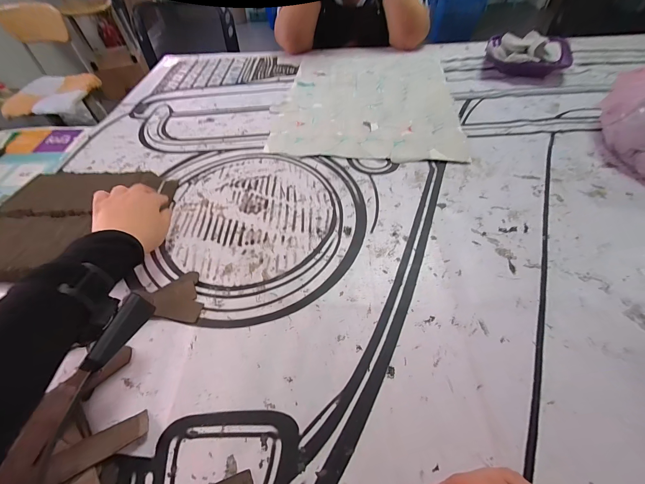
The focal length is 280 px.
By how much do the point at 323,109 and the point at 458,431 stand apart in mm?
608

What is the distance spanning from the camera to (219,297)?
36.2 cm

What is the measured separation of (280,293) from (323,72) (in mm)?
633

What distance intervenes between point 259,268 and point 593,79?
819mm

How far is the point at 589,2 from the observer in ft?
3.185

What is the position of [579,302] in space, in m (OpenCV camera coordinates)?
(0.310, 0.073, 0.341)

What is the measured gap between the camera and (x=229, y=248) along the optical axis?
0.407 m

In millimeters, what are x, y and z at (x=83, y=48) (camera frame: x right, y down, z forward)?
(-1656, -1341, 1957)

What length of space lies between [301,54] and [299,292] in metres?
0.777

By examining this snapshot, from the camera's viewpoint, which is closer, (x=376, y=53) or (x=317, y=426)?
(x=317, y=426)

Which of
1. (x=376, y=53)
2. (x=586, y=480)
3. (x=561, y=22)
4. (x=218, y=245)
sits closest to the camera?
(x=586, y=480)

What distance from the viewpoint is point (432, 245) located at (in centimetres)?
39.5

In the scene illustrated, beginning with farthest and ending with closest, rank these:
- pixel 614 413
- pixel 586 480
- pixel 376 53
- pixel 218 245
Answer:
pixel 376 53 → pixel 218 245 → pixel 614 413 → pixel 586 480

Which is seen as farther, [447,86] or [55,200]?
[447,86]

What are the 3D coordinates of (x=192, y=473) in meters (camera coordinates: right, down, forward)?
(-0.118, 0.210, 0.256)

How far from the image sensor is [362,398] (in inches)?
11.31

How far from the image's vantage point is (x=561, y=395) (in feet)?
0.927

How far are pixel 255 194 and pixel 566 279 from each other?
45.7 centimetres

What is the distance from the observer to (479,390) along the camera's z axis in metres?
0.282

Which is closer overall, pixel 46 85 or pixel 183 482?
pixel 183 482

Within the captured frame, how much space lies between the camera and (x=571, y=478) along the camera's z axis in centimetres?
24.5

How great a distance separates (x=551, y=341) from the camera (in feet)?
1.032

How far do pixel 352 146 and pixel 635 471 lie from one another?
0.531 m
